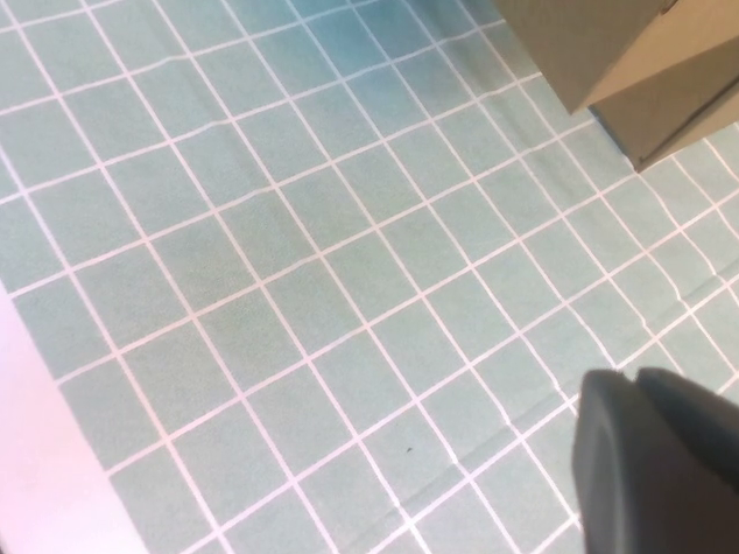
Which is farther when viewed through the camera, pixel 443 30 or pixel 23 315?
pixel 443 30

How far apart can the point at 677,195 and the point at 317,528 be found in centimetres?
33.1

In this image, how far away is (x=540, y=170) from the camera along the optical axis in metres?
0.457

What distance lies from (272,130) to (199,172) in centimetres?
5.2

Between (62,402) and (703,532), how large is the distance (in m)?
0.306

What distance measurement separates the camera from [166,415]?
327mm

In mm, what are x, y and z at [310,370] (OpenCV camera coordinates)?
(-30, 48, 356)

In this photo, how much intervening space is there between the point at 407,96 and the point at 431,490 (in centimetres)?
24.2

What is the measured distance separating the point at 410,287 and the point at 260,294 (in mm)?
85

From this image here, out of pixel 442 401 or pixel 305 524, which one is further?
pixel 442 401

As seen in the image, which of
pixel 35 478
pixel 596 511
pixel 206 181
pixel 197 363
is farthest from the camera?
pixel 206 181

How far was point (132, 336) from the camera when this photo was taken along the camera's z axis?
0.337 meters

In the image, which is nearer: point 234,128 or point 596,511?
point 596,511

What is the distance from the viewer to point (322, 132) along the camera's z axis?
16.45 inches

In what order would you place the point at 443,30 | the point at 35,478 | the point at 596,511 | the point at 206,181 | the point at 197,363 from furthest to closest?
1. the point at 443,30
2. the point at 206,181
3. the point at 197,363
4. the point at 35,478
5. the point at 596,511

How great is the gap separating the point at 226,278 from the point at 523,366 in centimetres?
17.0

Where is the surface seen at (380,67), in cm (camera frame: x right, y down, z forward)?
(0.7, -13.4, 45.1)

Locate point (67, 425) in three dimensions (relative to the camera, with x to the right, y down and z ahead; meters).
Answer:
(-0.134, 0.066, 0.313)

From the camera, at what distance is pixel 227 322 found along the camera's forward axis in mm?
354

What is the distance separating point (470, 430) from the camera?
36.8 centimetres

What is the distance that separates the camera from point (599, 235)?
0.450 meters

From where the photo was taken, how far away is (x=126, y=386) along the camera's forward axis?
32.7 centimetres

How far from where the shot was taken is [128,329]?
338mm
